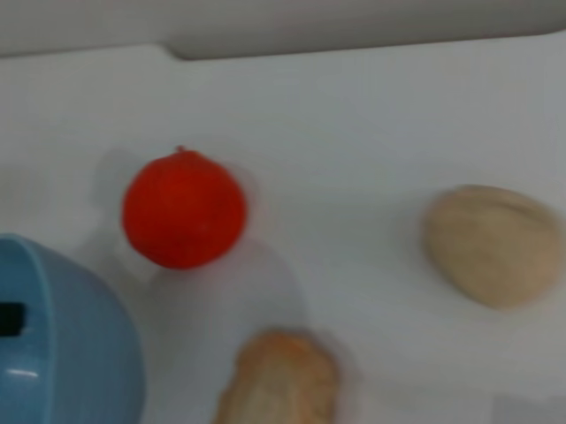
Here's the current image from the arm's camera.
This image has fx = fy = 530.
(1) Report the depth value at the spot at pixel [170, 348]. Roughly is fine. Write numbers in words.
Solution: Three hundred fifty-six millimetres.
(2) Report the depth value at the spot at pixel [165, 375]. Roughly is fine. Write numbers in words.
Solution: Three hundred forty-nine millimetres.
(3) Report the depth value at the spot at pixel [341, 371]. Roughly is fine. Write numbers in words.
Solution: Three hundred nine millimetres.
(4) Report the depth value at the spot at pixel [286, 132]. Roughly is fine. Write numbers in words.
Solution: Three hundred ninety-three millimetres.
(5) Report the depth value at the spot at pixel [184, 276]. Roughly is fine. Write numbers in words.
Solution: Three hundred seventy-nine millimetres.
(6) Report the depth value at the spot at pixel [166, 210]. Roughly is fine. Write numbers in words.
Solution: Three hundred sixty-one millimetres.
